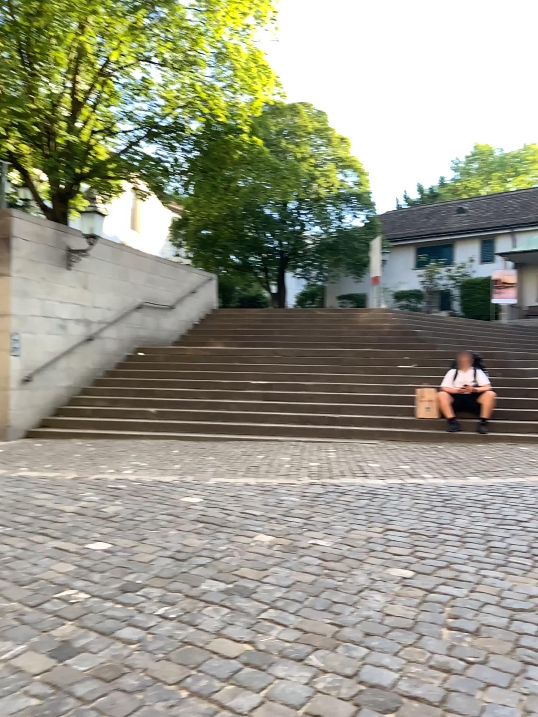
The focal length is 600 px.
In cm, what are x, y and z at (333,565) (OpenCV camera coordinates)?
(39, 128, 355)

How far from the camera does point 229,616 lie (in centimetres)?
285

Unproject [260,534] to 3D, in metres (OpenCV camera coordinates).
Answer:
(-0.05, 1.30, 4.20)

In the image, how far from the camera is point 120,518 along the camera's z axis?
468 centimetres

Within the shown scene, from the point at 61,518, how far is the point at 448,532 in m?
2.96

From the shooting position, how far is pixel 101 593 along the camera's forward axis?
124 inches

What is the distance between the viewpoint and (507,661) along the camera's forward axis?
2.40 metres

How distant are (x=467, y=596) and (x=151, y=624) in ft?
5.20

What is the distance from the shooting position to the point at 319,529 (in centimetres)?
434

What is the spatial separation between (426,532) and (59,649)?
8.56ft

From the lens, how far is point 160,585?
325 cm

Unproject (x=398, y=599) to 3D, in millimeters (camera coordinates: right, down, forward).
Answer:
(661, 1264, 3027)

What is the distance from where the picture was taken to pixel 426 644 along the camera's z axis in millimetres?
2557

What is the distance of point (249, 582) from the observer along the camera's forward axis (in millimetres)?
3270

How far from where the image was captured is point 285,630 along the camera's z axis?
8.82 ft
